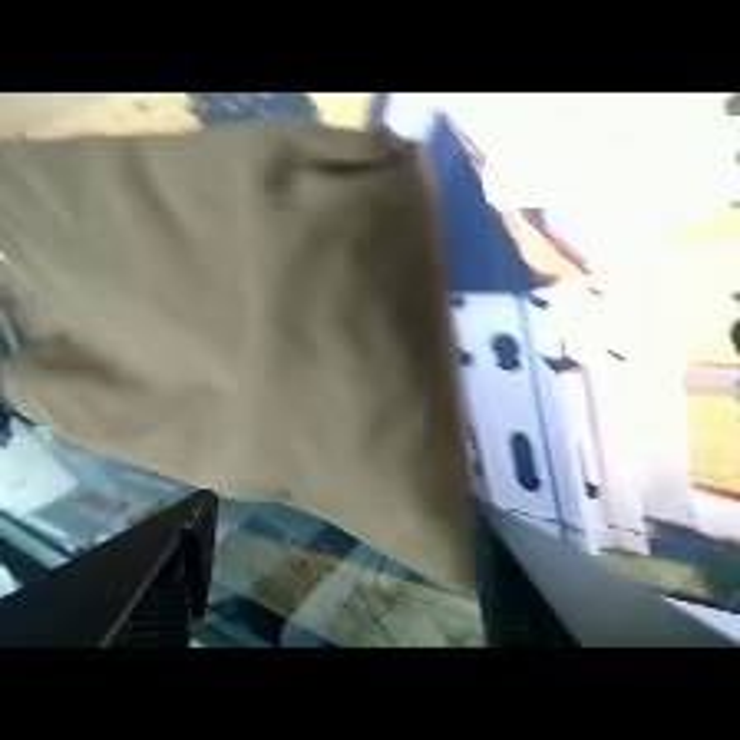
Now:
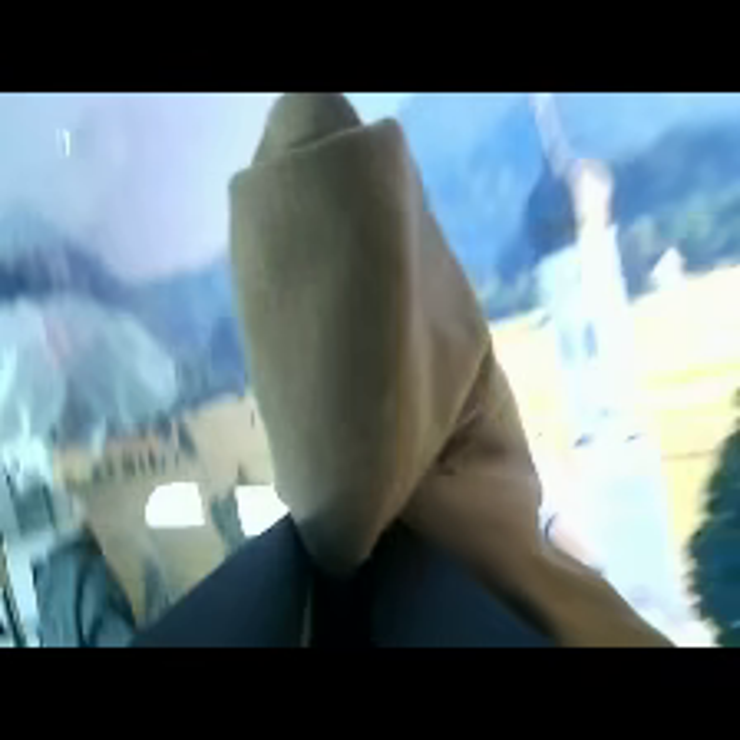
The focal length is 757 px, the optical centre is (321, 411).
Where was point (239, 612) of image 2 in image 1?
on the gripper
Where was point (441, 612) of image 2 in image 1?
on the gripper
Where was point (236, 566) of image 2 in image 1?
on the gripper
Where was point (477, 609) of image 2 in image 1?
on the gripper
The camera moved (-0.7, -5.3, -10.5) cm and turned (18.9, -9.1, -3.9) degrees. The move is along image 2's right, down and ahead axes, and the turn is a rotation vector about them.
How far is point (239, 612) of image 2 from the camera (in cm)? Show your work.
Match in image 1: it moves with the camera, so can't triangulate
Depth by eye ≈ 10.7 cm
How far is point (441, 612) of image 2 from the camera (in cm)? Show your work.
Match in image 1: it moves with the camera, so can't triangulate
Depth by eye ≈ 10.7 cm
